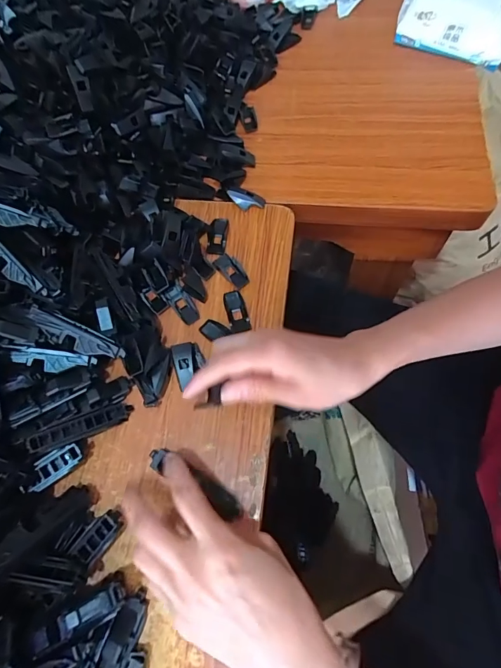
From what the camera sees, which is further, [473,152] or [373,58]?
[373,58]

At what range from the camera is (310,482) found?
72.8cm

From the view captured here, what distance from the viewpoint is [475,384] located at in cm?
40.5

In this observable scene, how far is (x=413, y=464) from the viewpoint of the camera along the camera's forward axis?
482mm

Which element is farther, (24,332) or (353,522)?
(353,522)

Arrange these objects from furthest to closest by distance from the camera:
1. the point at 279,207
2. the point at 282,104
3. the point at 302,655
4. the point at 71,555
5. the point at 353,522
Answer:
the point at 353,522 → the point at 282,104 → the point at 279,207 → the point at 71,555 → the point at 302,655

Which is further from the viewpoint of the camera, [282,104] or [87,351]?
[282,104]

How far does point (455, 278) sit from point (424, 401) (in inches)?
13.67

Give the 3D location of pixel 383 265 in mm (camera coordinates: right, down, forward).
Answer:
(185, -98, 556)

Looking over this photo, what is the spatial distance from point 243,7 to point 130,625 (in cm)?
72.4

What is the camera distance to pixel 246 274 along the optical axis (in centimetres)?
38.4

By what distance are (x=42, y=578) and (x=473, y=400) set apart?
0.40m

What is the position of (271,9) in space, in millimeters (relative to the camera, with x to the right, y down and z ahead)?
(28, -444, 521)

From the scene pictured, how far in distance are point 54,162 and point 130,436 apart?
0.28 metres

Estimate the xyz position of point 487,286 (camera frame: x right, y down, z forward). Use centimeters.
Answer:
(19.7, -4.0, 33.3)

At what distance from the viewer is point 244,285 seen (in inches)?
14.93

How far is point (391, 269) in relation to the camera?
55.9 cm

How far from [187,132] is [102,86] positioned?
0.10 m

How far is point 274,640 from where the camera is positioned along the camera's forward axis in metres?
0.23

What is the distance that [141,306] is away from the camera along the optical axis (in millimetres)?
360

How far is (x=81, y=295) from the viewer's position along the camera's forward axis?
33.6cm

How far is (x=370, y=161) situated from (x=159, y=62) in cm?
26.4

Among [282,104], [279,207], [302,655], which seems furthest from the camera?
[282,104]
